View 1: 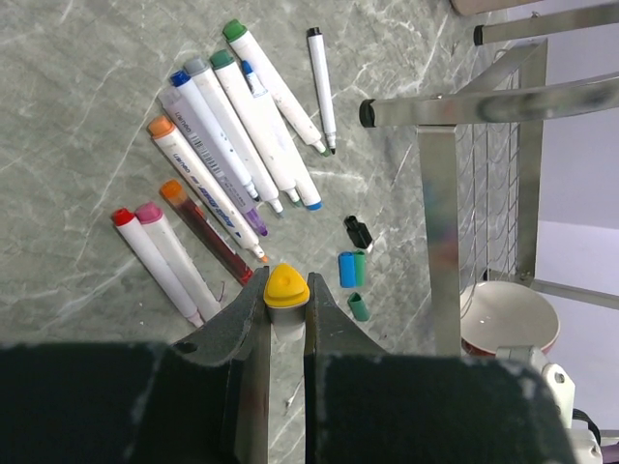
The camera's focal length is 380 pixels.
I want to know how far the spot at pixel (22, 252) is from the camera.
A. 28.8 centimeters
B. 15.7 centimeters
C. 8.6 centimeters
B. 15.7 centimeters
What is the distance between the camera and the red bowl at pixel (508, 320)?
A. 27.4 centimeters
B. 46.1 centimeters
B. 46.1 centimeters
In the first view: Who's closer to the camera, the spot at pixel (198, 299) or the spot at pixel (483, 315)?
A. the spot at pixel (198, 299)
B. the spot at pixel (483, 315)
A. the spot at pixel (198, 299)
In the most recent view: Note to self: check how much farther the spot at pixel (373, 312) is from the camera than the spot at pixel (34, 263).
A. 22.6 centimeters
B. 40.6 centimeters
A. 22.6 centimeters
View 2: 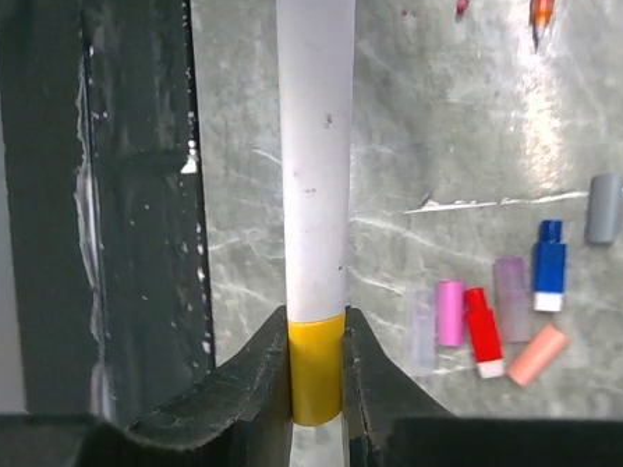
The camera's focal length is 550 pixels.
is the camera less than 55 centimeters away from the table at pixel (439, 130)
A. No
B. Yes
B. Yes
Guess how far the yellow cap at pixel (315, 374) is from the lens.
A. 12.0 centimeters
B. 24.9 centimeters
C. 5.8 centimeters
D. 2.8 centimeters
A. 12.0 centimeters
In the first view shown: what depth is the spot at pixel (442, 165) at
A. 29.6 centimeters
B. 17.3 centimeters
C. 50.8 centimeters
A. 29.6 centimeters
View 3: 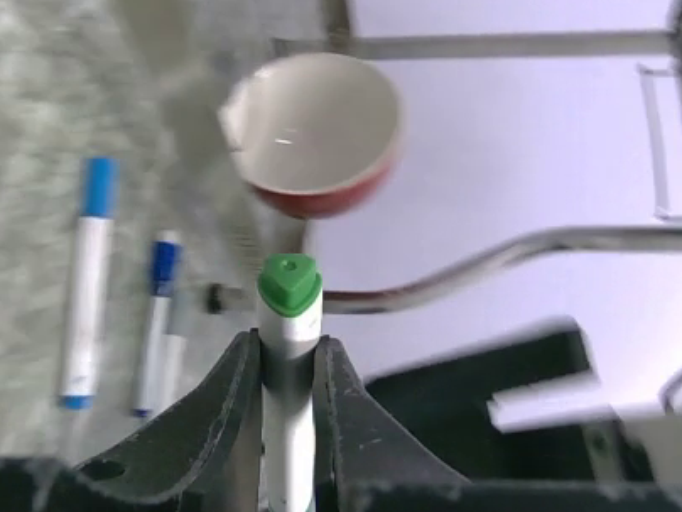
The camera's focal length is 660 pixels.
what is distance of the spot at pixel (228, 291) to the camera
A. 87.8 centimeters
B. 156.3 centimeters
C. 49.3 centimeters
C. 49.3 centimeters
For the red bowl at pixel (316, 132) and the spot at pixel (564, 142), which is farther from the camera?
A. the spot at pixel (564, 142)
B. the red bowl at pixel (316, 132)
A. the spot at pixel (564, 142)
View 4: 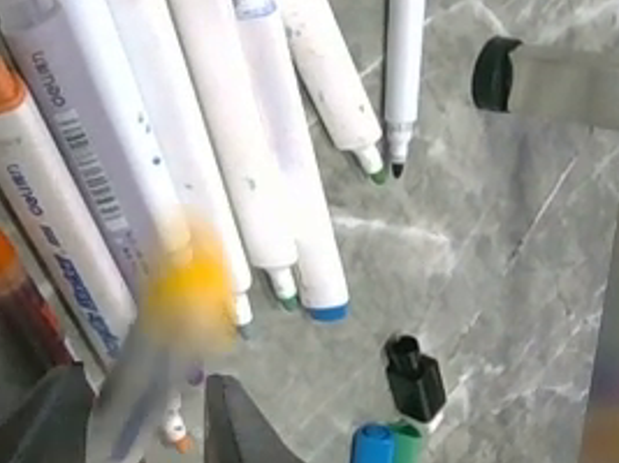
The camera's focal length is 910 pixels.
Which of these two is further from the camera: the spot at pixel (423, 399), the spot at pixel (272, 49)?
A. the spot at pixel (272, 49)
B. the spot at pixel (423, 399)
B. the spot at pixel (423, 399)
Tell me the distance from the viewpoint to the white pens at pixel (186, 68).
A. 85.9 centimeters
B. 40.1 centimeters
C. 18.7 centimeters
C. 18.7 centimeters
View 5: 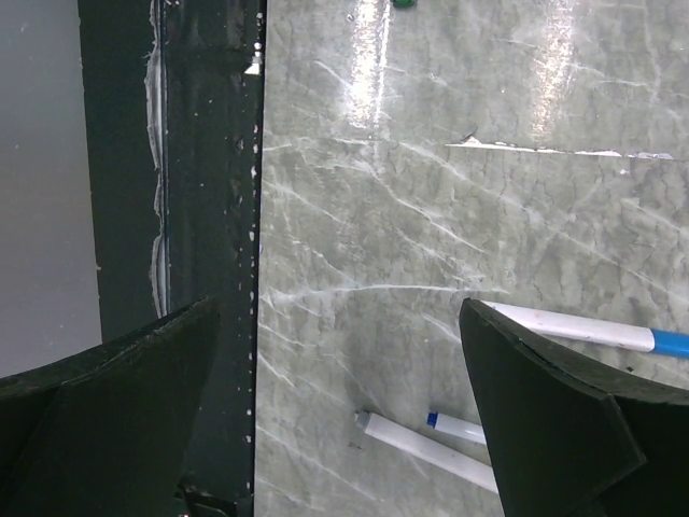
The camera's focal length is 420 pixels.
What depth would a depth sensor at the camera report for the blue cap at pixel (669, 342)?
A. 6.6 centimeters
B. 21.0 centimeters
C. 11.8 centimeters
B. 21.0 centimeters
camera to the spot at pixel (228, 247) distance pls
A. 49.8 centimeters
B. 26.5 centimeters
B. 26.5 centimeters
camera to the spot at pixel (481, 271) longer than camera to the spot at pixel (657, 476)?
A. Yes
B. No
A. Yes
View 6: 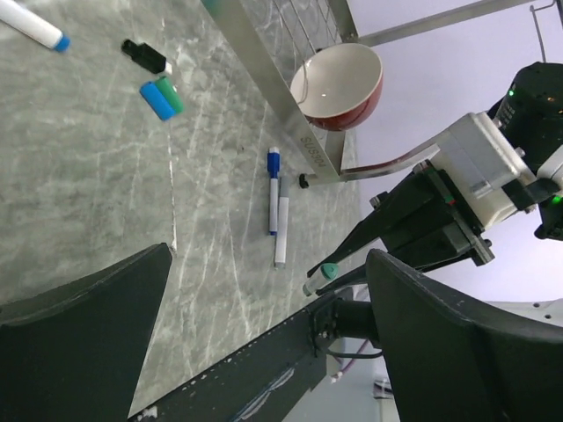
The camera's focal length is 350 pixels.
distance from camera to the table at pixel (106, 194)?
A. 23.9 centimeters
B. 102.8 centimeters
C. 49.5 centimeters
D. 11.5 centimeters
A. 23.9 centimeters
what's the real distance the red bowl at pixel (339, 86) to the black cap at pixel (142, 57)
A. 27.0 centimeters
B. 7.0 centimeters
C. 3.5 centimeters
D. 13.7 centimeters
A. 27.0 centimeters
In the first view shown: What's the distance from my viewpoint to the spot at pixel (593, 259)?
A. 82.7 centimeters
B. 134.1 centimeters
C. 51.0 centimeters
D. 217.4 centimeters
A. 82.7 centimeters
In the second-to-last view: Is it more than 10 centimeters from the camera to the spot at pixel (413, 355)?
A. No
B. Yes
B. Yes
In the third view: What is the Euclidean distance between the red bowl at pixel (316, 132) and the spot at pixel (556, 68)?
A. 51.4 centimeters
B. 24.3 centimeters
A. 51.4 centimeters
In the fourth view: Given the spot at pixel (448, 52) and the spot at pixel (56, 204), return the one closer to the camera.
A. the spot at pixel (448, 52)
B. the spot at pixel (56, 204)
B. the spot at pixel (56, 204)
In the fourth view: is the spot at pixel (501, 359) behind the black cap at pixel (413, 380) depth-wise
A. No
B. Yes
B. Yes
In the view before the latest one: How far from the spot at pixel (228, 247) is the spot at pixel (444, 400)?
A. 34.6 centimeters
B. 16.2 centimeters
B. 16.2 centimeters
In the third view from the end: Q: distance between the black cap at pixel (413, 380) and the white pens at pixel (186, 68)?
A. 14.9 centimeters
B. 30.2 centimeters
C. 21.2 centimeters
A. 14.9 centimeters
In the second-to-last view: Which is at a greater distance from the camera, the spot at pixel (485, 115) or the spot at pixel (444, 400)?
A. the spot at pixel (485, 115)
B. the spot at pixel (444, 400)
B. the spot at pixel (444, 400)
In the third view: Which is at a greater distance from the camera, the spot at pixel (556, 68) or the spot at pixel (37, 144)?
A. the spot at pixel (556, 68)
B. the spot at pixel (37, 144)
A. the spot at pixel (556, 68)
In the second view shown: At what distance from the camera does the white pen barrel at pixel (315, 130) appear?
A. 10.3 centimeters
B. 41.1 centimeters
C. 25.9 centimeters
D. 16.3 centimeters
A. 10.3 centimeters
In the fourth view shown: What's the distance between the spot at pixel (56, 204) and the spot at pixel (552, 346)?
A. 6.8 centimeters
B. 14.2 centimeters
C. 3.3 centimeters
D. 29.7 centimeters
D. 29.7 centimeters
